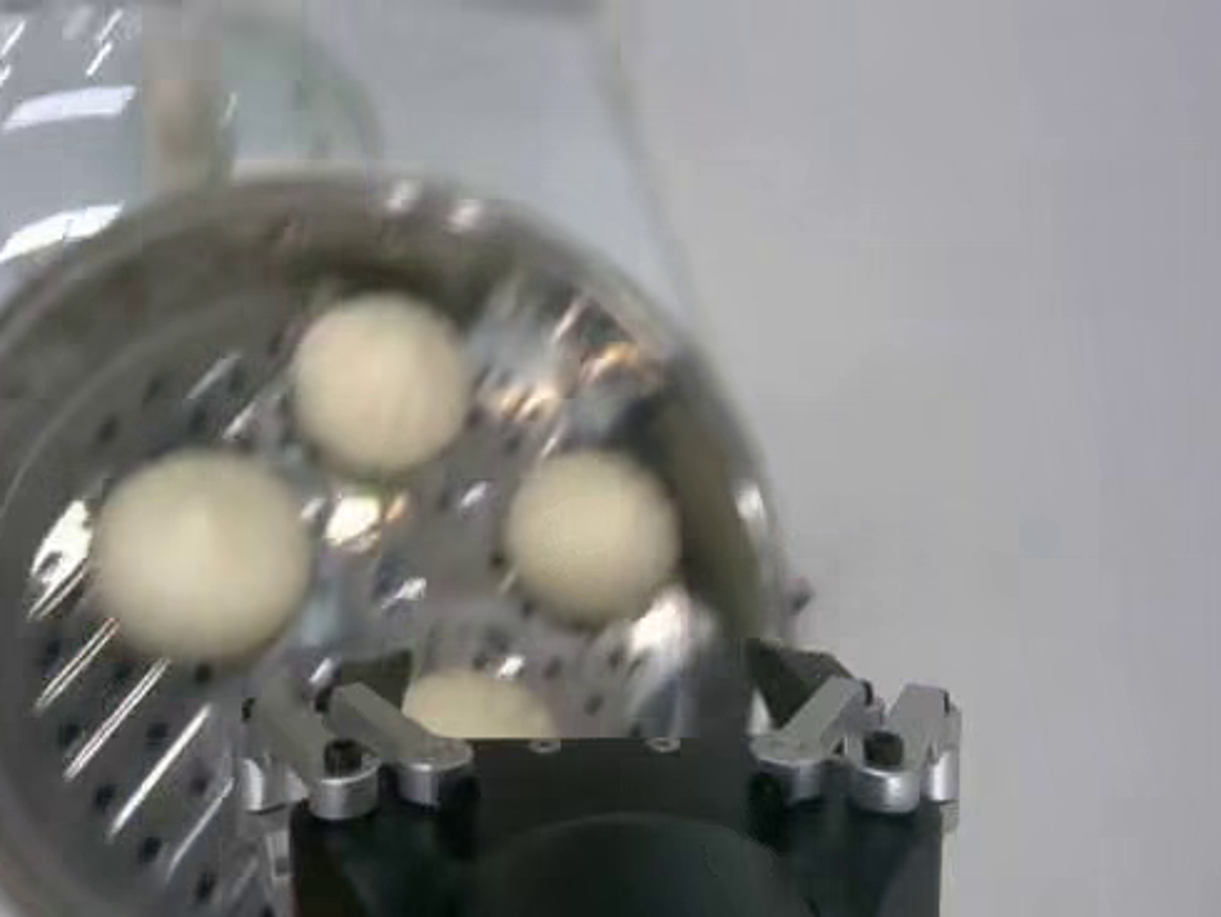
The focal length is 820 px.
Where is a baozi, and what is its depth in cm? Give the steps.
Position in the image: (384, 382)
Edge pixels: (369, 294), (393, 472)
Apparent span = sqrt((393 - 369)**2 + (472 - 294)**2) = 180 px
True span ~ 7.6 cm
Depth = focal length * true span / apparent span = 820 * 7.6 / 180 = 34.6 cm
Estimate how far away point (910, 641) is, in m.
0.59
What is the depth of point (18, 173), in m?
0.52
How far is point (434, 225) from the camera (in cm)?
34.9
